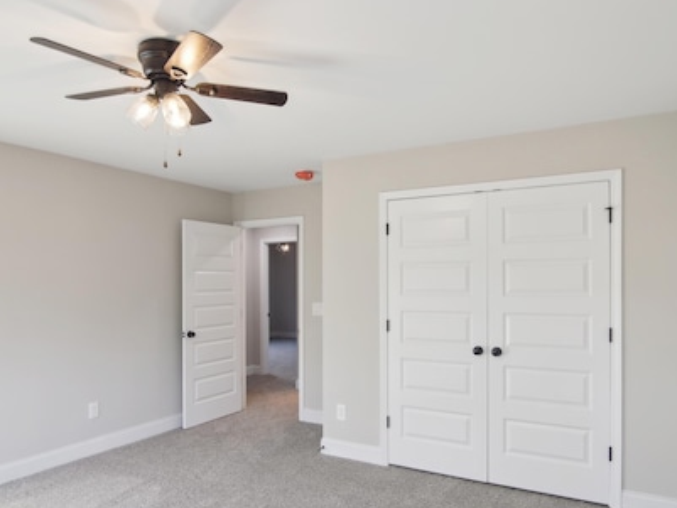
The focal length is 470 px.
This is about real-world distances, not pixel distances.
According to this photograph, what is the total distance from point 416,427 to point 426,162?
2070mm

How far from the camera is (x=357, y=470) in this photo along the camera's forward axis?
3.63 m

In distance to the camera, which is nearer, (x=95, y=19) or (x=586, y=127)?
(x=95, y=19)

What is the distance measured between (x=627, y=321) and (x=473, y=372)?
1048mm

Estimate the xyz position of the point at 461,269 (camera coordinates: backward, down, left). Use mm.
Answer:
(-3499, 120, -915)

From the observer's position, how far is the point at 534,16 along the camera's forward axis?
1.90m

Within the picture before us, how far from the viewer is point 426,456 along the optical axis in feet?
11.7

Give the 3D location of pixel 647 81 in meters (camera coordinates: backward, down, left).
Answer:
(-2.51, -0.89, -1.61)

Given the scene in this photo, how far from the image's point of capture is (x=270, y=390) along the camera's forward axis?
247 inches

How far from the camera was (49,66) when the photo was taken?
2309mm

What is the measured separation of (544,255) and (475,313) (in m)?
0.62

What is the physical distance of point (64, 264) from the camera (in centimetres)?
388

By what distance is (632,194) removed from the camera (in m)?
3.03

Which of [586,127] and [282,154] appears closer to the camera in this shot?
[586,127]

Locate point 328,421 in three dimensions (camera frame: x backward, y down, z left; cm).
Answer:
(-399, 145, 9)

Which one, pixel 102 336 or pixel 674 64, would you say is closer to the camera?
pixel 674 64

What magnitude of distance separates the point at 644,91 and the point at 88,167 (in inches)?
162

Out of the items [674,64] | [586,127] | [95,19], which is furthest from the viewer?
[586,127]

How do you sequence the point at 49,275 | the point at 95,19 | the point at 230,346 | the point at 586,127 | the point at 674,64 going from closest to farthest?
1. the point at 95,19
2. the point at 674,64
3. the point at 586,127
4. the point at 49,275
5. the point at 230,346

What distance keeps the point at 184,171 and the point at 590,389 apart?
12.5ft

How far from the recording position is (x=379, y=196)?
3848mm

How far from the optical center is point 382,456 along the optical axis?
372 cm

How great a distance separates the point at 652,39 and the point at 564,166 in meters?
1.20
